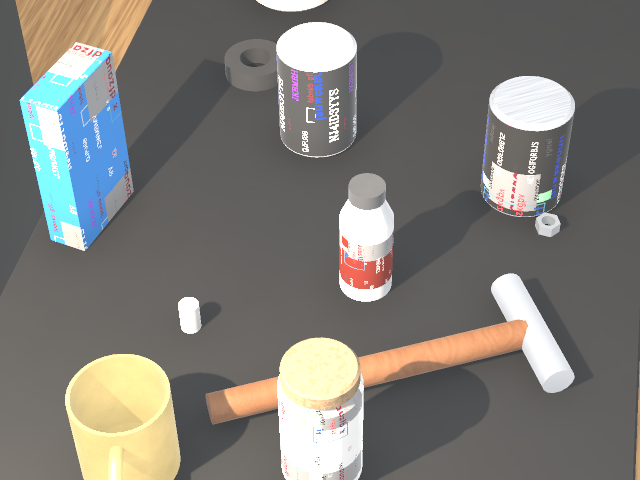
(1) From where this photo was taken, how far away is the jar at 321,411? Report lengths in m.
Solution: 0.894 m
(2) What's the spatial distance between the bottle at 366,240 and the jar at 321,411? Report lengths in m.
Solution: 0.204 m
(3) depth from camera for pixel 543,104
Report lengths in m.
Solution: 1.119 m
